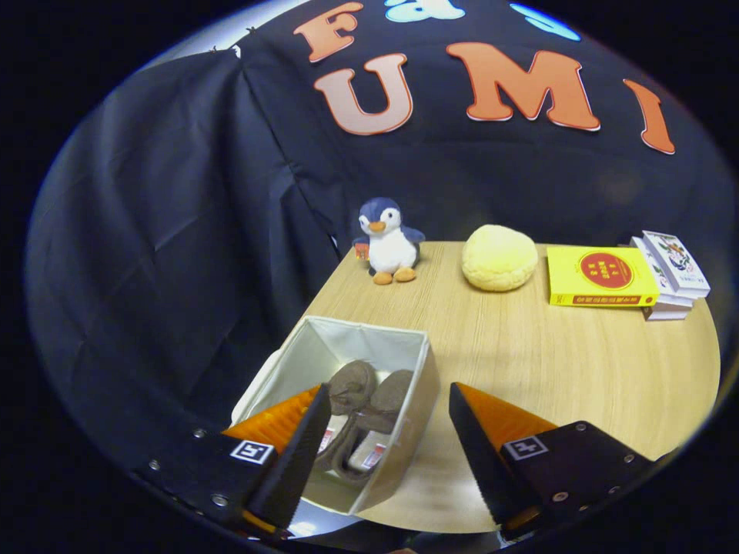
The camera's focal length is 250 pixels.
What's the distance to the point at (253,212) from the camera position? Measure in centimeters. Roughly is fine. Looks like 85 centimeters.
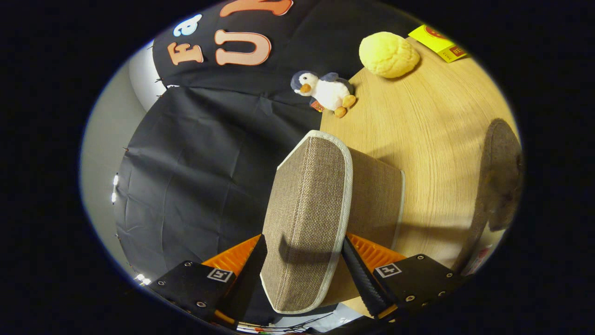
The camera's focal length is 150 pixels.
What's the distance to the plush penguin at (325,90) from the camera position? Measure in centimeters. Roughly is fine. Looks like 39 centimeters.
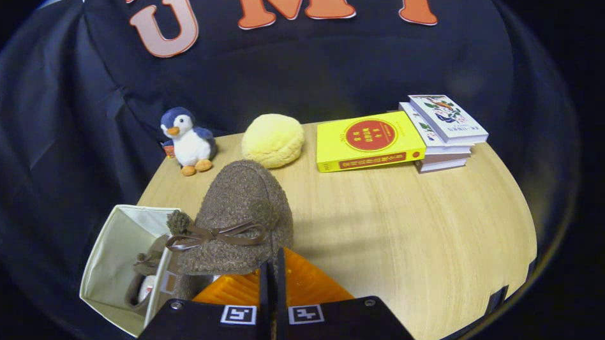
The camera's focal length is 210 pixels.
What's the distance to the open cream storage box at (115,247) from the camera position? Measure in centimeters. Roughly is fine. Looks like 26 centimeters.
